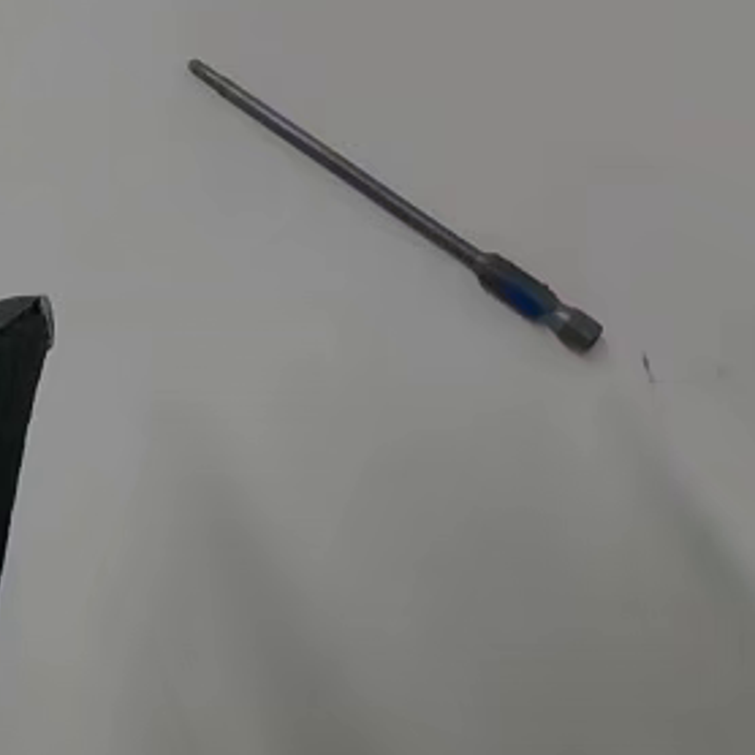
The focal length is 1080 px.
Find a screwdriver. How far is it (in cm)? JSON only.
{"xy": [503, 281], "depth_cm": 19.4}
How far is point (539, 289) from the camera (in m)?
0.192
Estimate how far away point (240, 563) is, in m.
0.166
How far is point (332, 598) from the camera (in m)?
0.165
